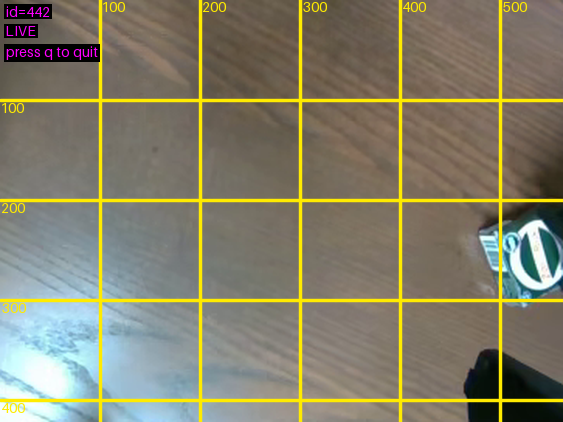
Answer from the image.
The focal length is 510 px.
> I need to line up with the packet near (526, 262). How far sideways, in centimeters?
right 24.1
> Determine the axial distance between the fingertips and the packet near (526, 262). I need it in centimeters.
26.2
